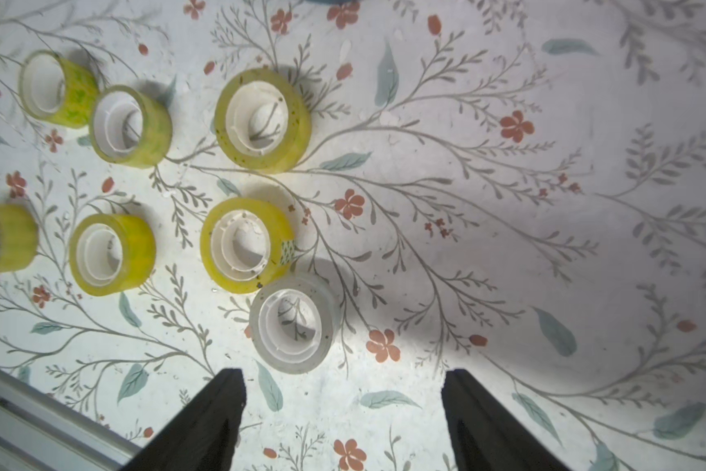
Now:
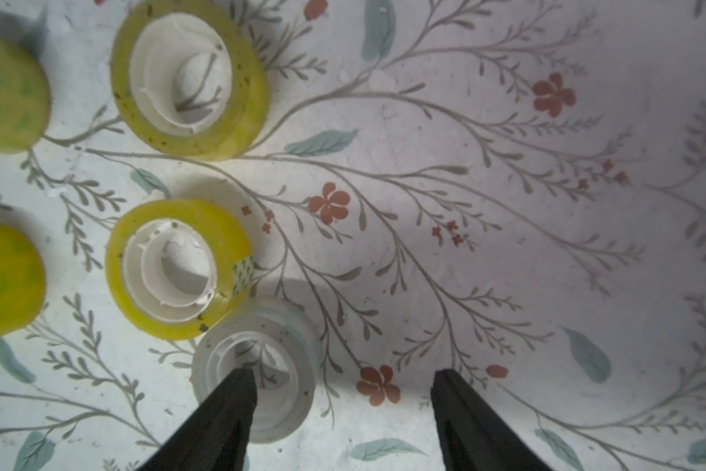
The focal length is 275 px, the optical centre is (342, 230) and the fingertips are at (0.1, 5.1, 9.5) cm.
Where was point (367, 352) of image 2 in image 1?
[375, 318]
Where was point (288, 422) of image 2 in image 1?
[313, 358]
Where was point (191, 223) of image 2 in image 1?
[256, 213]
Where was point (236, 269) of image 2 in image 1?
[283, 246]
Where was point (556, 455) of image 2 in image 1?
[531, 418]
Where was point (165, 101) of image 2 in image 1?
[244, 134]
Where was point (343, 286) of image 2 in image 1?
[357, 266]
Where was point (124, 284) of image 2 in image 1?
[210, 253]
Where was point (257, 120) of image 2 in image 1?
[302, 145]
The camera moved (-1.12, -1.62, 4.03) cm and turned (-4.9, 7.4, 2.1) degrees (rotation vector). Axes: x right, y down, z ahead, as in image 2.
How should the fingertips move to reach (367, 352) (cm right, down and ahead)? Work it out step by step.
In image 1: (375, 318)
Lens distortion: small
With the camera's turn undone = (375, 318) rotated by (4.9, -7.4, -2.1) degrees = (342, 292)
Disparity in y = 292 - 352 = -60 px
Pixels from centre = 292 - 230 = 62 px
Depth = (focal length · move down - pixels from centre · move ahead) / disparity = (275 · (-1.62) - 62 · 4.03) / (-60) = (-445.5 - 249.86) / (-60) = -695.36 / (-60) = 11.6 cm
Right of the camera ≈ 1.1 cm
Down from the camera ≈ 4.8 cm
Offset = (right, down, depth) - fingertips = (1.1, 4.8, 11.6) - (0.1, 5.1, 9.5) = (1.0, -0.3, 2.1) cm
If I closed now, would that point be between the fingertips? no
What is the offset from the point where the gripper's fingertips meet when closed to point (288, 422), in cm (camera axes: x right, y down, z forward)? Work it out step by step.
In image 1: (313, 358)
Lens distortion: small
With the camera's turn undone = (313, 358) rotated by (4.9, -7.4, -2.1) degrees = (282, 334)
Disparity in y = 334 - 422 = -88 px
Pixels from centre = 334 - 230 = 104 px
Depth = (focal length · move down - pixels from centre · move ahead) / disparity = (275 · (-1.62) - 104 · 4.03) / (-88) = (-445.5 - 419.12) / (-88) = -864.62 / (-88) = 9.8 cm
Right of the camera ≈ -1.9 cm
Down from the camera ≈ 6.4 cm
Offset = (right, down, depth) - fingertips = (-1.9, 6.4, 9.8) - (0.1, 5.1, 9.5) = (-2.0, 1.3, 0.3) cm
If I closed now, would that point be between the fingertips? maybe
